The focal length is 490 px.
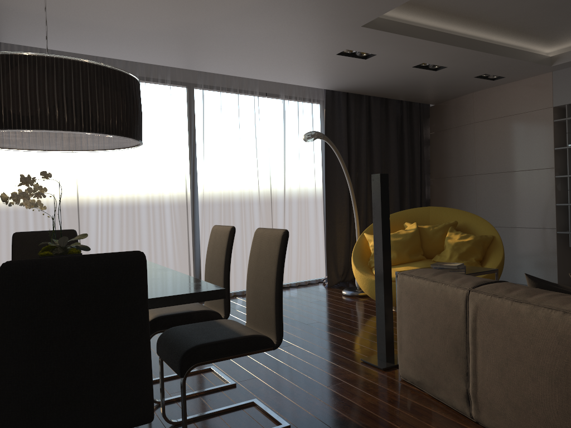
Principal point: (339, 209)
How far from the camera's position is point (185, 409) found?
6.91 feet

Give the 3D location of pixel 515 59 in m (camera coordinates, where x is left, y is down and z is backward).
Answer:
(-1.82, -1.54, -5.07)

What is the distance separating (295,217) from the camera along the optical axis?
6.40m

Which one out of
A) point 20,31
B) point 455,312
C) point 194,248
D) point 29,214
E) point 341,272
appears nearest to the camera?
point 455,312

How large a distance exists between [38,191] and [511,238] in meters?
5.30

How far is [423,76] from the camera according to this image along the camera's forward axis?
564cm

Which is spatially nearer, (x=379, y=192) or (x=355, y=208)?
(x=379, y=192)

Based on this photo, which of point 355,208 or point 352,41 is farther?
point 355,208

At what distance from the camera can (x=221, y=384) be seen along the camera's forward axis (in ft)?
9.84

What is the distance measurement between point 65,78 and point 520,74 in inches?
198

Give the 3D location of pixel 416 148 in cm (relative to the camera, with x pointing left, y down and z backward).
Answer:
(-114, -90, -727)

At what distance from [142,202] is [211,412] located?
3.20 m

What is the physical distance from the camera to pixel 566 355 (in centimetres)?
180

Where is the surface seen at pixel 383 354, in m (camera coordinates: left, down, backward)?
(-0.29, 0.97, -3.27)

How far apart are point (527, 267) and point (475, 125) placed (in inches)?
77.9

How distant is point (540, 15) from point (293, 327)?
3527 mm

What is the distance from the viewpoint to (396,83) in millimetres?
5925

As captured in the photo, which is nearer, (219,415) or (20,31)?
(219,415)

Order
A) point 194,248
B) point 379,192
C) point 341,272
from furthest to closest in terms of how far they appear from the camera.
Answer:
point 341,272 → point 194,248 → point 379,192

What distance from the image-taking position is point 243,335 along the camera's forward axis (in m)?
2.26

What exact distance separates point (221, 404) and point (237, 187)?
3.50 meters

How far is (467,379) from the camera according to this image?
92.1 inches

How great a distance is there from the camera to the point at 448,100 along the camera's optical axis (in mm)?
7075
